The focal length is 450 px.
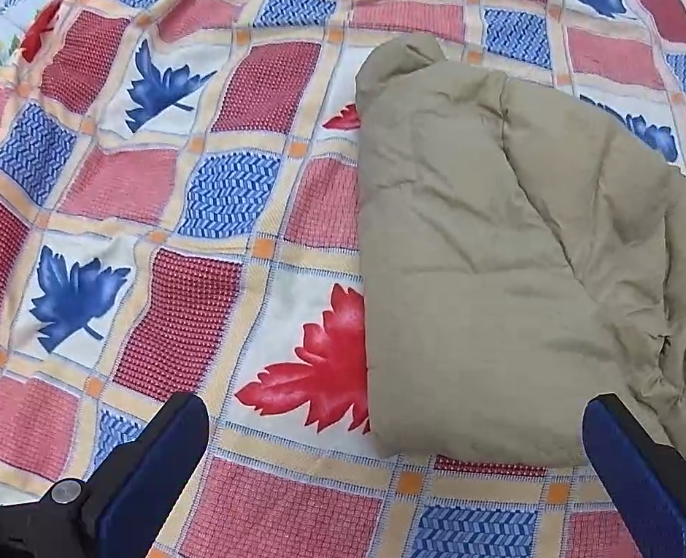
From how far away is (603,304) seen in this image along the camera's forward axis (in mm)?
273

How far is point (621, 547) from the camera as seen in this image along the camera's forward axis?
0.272 m

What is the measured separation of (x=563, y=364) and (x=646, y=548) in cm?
21.9

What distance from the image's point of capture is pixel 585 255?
279mm

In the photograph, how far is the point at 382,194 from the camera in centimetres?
33.2

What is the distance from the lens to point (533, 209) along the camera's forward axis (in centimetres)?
29.2

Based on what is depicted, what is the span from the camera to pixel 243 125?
1.524ft

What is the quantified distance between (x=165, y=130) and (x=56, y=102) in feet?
0.526

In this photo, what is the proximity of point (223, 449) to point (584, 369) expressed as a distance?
0.282 metres

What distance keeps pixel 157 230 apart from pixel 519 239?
34.2 centimetres

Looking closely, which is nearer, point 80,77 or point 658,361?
point 658,361

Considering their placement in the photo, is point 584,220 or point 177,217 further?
point 177,217

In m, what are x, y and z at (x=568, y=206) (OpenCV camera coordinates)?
(0.155, -0.050, 0.282)

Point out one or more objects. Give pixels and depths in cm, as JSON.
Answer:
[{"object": "checked leaf-pattern bedspread", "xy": [214, 220], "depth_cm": 42.9}, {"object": "khaki padded garment", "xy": [505, 248], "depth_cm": 29.0}]

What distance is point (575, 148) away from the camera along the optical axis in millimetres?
282

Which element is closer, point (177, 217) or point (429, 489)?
point (429, 489)

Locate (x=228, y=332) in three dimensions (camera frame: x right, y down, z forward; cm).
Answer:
(-10.2, 4.7, 39.0)

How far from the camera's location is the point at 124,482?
7.5 centimetres
